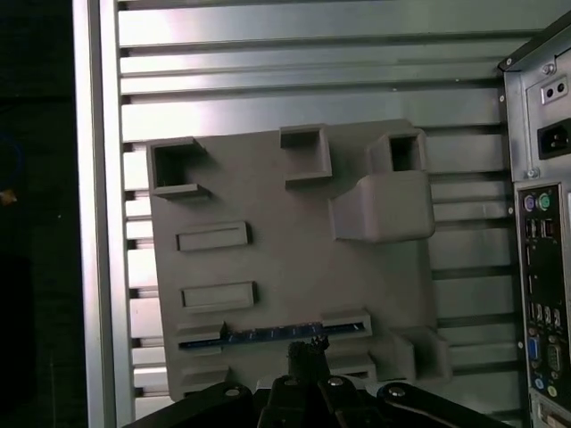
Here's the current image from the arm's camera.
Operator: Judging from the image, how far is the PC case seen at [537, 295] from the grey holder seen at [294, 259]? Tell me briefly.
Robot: About 0.18m apart.
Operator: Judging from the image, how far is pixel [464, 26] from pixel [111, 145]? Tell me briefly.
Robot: About 0.31m apart.
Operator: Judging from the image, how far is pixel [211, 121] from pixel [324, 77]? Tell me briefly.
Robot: About 0.10m apart.
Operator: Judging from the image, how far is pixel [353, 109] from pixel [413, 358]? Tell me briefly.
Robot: About 0.20m apart.
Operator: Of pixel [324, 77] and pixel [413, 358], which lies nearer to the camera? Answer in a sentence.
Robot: The closer one is pixel [413, 358].
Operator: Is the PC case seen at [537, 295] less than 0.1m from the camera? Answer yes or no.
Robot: no
